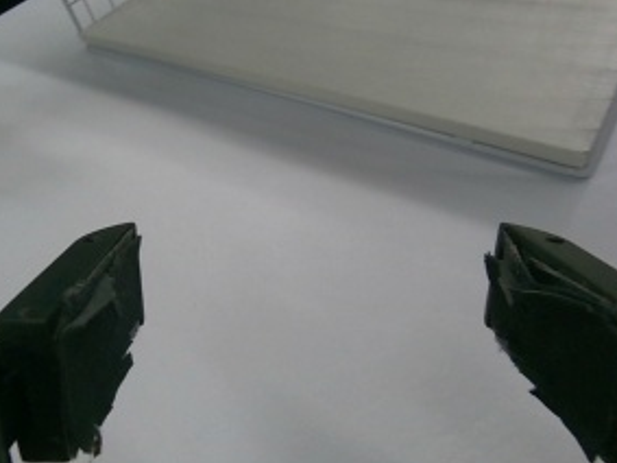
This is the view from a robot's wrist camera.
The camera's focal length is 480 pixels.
- How much extra depth does the surface at (208, 160) have over the table at (293, 291)? [cm] Use a full sentence. Don't guess: give "none" if it isn't shown.
- Taking the table at (293, 291) as the reference, the surface at (208, 160) is farther away by 6.5 centimetres.
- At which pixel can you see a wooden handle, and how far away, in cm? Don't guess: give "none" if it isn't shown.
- none
